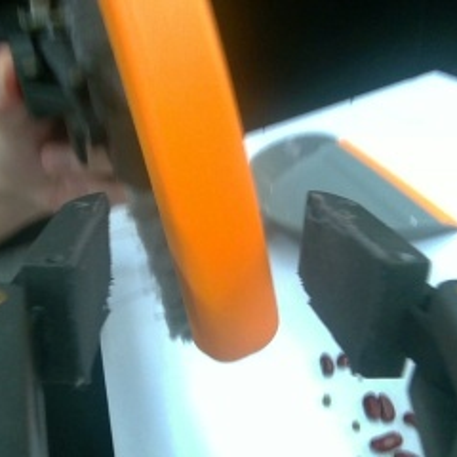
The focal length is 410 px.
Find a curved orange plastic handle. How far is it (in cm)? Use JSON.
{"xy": [164, 35], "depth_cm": 7.4}
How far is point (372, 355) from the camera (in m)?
0.079
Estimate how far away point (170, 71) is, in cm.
7.5
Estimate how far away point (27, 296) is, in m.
0.079
